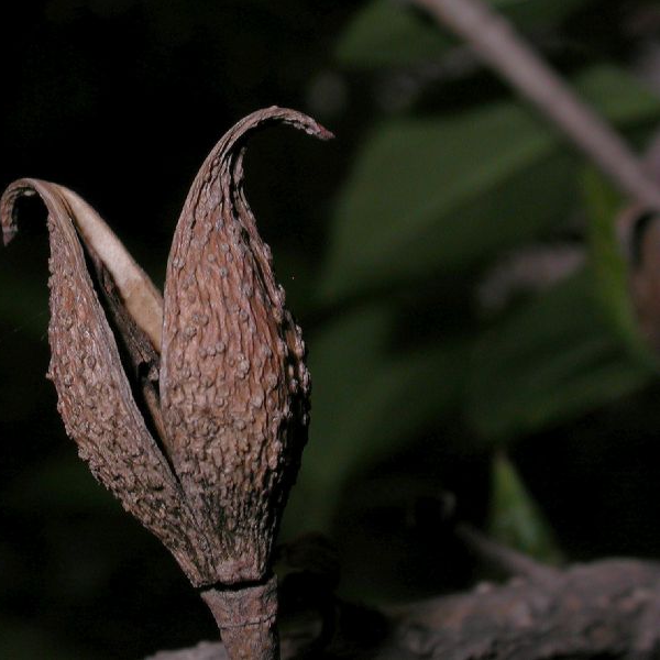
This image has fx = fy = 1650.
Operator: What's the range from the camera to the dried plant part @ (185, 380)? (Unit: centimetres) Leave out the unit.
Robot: 6.8
